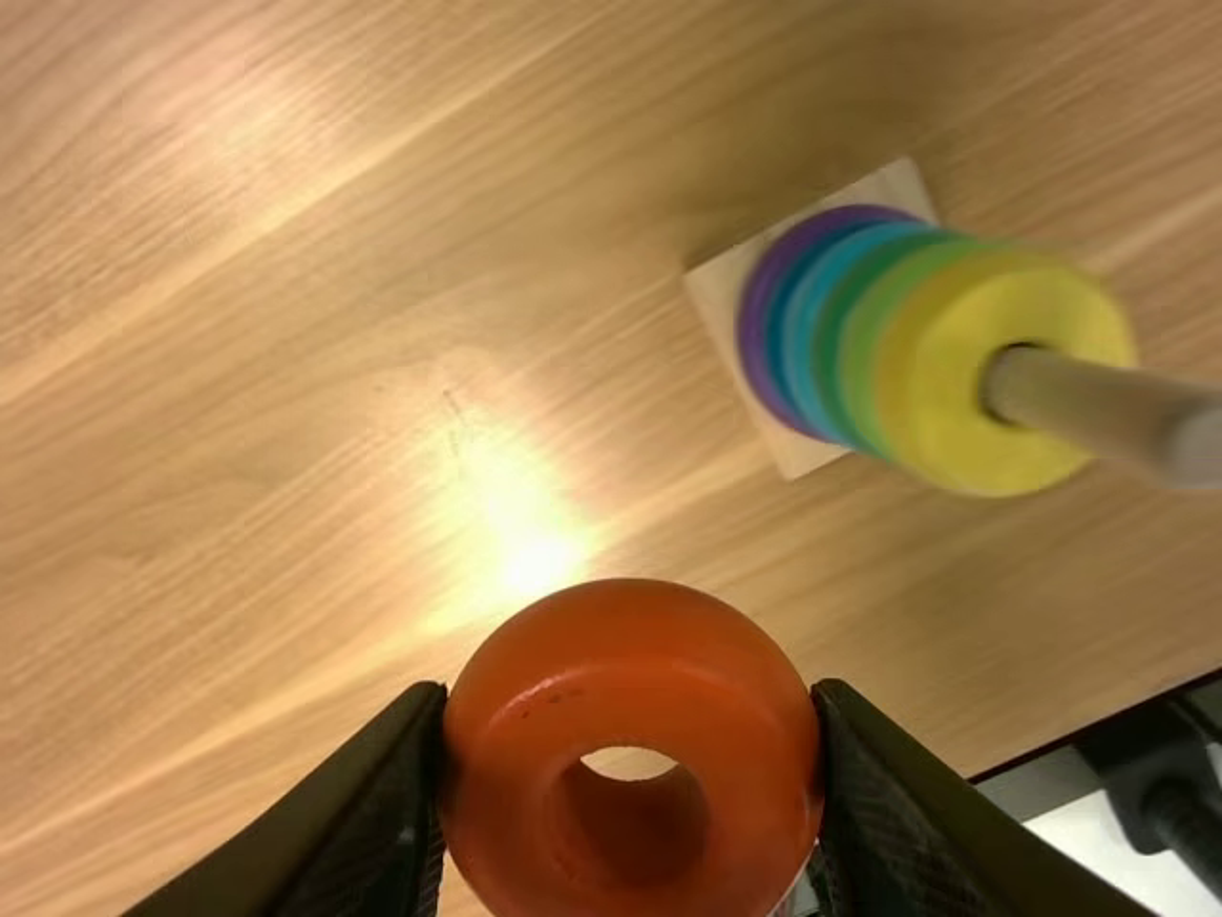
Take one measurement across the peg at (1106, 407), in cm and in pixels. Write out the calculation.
Real size ≈ 1.4 cm
Edge pixels: (1096, 457), (1115, 369)
Size in pixels = sqrt((1115 - 1096)^2 + (457 - 369)^2) = 90 px
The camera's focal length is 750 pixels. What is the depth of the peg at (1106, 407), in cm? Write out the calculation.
Distance = focal length * real size / size in pixels = 750 * 1.4 / 90 = 11.7 cm
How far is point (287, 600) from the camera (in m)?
0.308
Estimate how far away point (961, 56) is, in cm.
25.4
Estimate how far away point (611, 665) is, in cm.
7.8
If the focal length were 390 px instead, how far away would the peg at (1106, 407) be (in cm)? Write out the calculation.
Distance = focal length * real size / size in pixels = 390 * 1.4 / 90 = 6.1 cm
